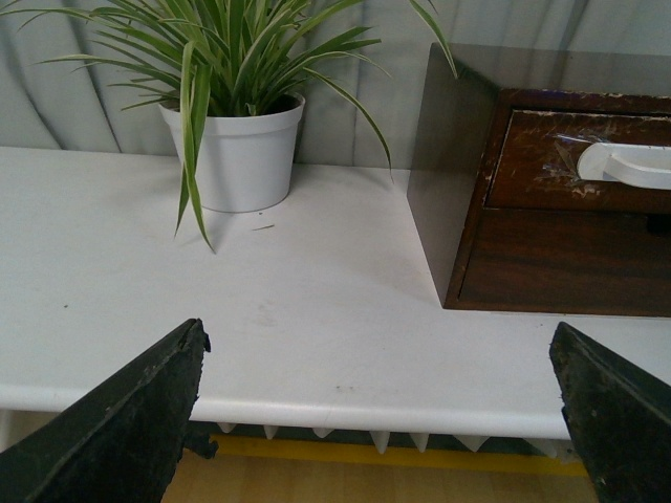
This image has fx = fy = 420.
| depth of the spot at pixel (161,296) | 16.1 inches |
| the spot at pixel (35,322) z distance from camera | 14.6 inches |
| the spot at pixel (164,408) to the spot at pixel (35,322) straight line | 14.7 inches |
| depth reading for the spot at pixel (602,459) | 3.2 inches |
